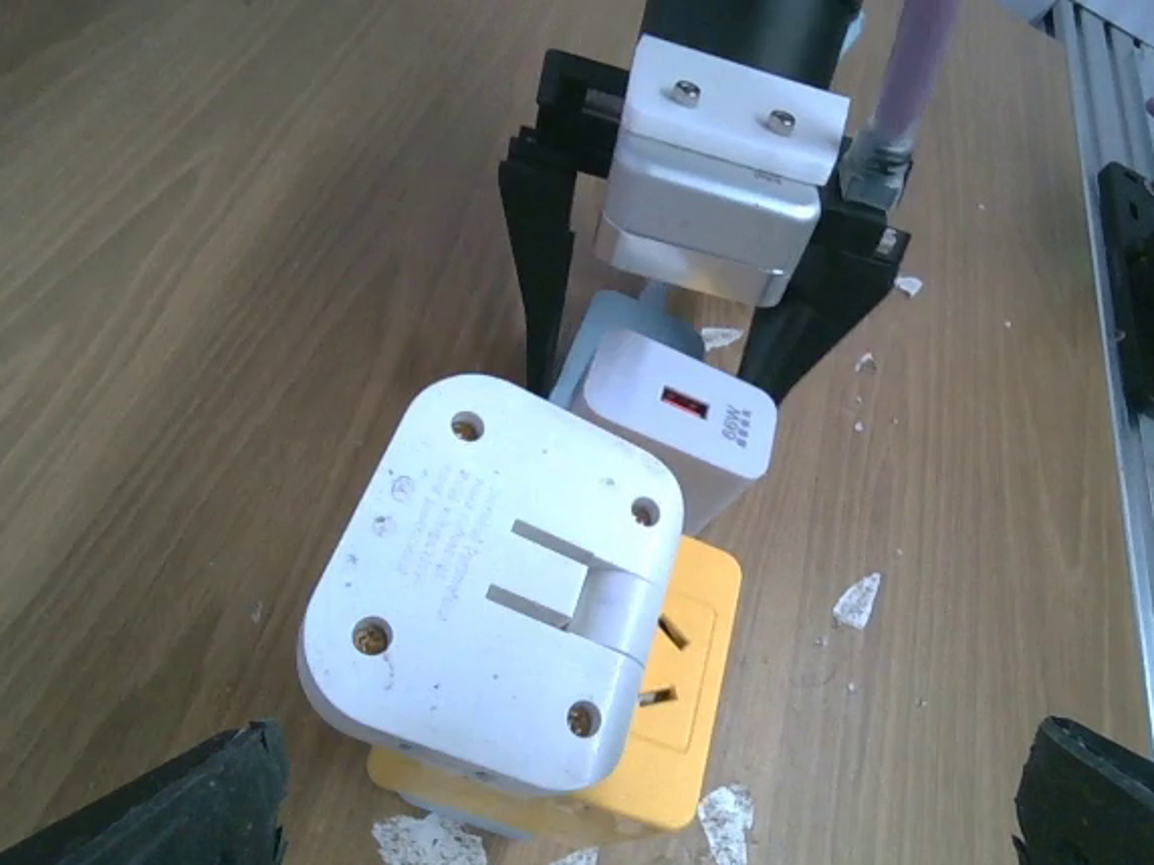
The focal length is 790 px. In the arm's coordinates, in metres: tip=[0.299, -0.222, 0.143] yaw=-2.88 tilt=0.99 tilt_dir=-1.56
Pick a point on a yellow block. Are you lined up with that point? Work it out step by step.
Yellow block: at (676, 666)
Where the gripper would land if it went straight down: (575, 808)
Offset right in the image ≈ 0.023 m
Offset up in the image ≈ 0.029 m
Image right, in the arm's axes = (cos(yaw), sin(yaw)) = (cos(-2.88), sin(-2.88)) = (-0.966, -0.259)
Image up, in the arm's axes = (-sin(yaw), cos(yaw)) = (0.259, -0.966)
Move = offset right × image right + offset up × image up = 0.023 × (-0.966, -0.259) + 0.029 × (0.259, -0.966) = (-0.015, -0.034) m
New position = tip + move = (0.299, -0.222) + (-0.015, -0.034) = (0.284, -0.256) m
Length of the move = √((-0.015)² + (-0.034)²) = 0.037 m
Lined up (within 0.02 m)? 0.037 ≥ 0.02, so no
